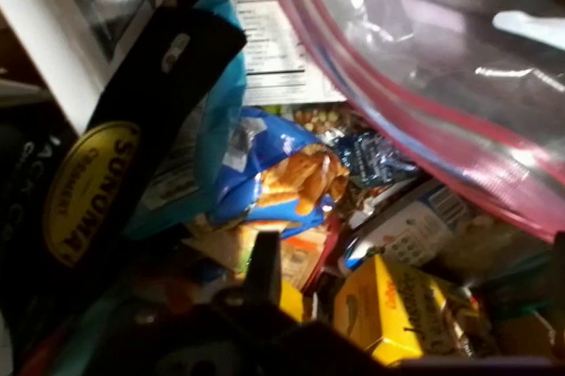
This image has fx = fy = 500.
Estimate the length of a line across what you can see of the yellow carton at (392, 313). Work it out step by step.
Real span ≈ 11.6 cm
Edge pixels: (340, 291), (458, 341)
Span in pixels = sqrt((458 - 340)^2 + (341 - 291)^2) = 128 px
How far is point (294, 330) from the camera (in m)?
0.096
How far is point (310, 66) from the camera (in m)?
0.386
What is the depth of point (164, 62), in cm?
28.5
